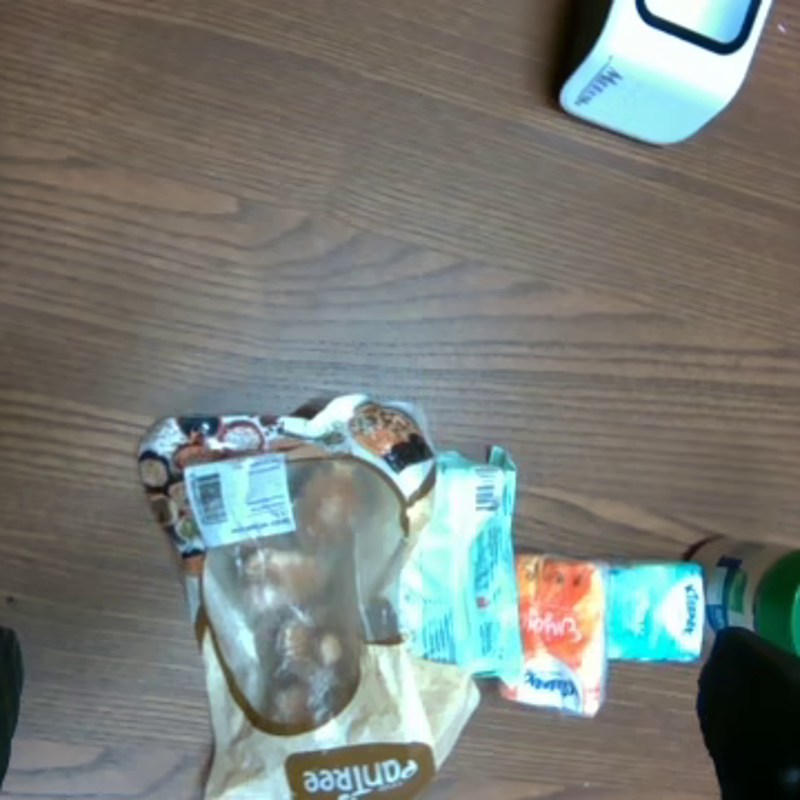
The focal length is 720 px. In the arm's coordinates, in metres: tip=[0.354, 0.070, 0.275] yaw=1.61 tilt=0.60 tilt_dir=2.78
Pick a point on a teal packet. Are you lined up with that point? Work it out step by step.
Teal packet: at (456, 578)
Going straight down, the gripper lands at: (210, 521)
Error right in the image ≈ 0.128 m
Error up in the image ≈ -0.031 m
Image right, in the arm's axes = (cos(yaw), sin(yaw)) = (cos(1.61), sin(1.61)) = (-0.039, 0.999)
Image up, in the arm's axes = (-sin(yaw), cos(yaw)) = (-0.999, -0.039)
Move = error right × image right + error up × image up = 0.128 × (-0.039, 0.999) + (-0.031) × (-0.999, -0.039) = (0.026, 0.129) m
Goal = tip + move = (0.354, 0.070) + (0.026, 0.129) = (0.380, 0.199) m
Length of the move = √(0.026² + 0.129²) = 0.132 m
Lined up (within 0.02 m)? 0.132 ≥ 0.02, so no
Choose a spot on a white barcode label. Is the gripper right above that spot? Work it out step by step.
White barcode label: at (241, 498)
Going straight down, the gripper lands at: (210, 521)
Error right in the image ≈ 0.013 m
Error up in the image ≈ 0.011 m
Image right, in the arm's axes = (cos(yaw), sin(yaw)) = (cos(1.61), sin(1.61)) = (-0.039, 0.999)
Image up, in the arm's axes = (-sin(yaw), cos(yaw)) = (-0.999, -0.039)
Move = error right × image right + error up × image up = 0.013 × (-0.039, 0.999) + 0.011 × (-0.999, -0.039) = (-0.011, 0.013) m
Goal = tip + move = (0.354, 0.070) + (-0.011, 0.013) = (0.343, 0.083) m
Length of the move = √((-0.011)² + 0.013²) = 0.017 m
Lined up (within 0.02 m)? 0.017 < 0.02, so yes
